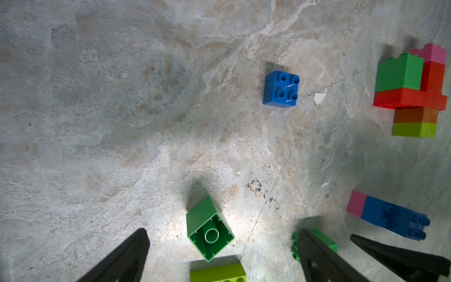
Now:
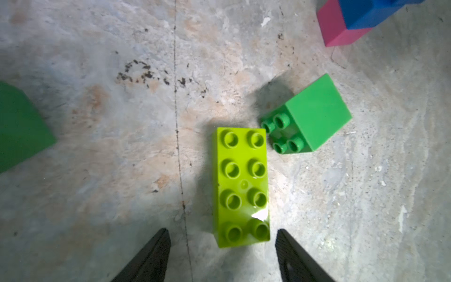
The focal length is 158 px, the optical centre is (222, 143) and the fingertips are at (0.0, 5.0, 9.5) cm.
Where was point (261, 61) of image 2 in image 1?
[310, 205]
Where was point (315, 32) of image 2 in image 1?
[346, 200]
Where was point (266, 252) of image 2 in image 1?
out of view
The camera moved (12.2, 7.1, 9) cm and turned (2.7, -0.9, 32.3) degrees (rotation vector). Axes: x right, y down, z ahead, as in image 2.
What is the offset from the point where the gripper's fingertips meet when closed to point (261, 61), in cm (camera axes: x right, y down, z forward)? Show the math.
In image 1: (310, 205)
Lens distortion: small, but non-square pixels can throw off triangulation
Estimated depth ≈ 12.5 cm
Right of the camera ≈ 3.1 cm
Down from the camera ≈ -6.1 cm
From the fingertips = (right, down, depth) - fingertips = (3.1, -6.1, 12.5) - (0.0, 5.0, 9.5) = (3.1, -11.1, 3.0) cm
Between the fingers? no
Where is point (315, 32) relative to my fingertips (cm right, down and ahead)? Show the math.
In image 1: (346, 200)
Lens distortion: small, but non-square pixels can throw off triangulation
Estimated depth ≈ 14.1 cm
Right of the camera ≈ 8.3 cm
Down from the camera ≈ -9.3 cm
From the fingertips = (right, down, depth) - fingertips = (8.3, -9.3, 14.1) - (0.0, 5.0, 9.5) = (8.3, -14.3, 4.6) cm
Between the fingers? no
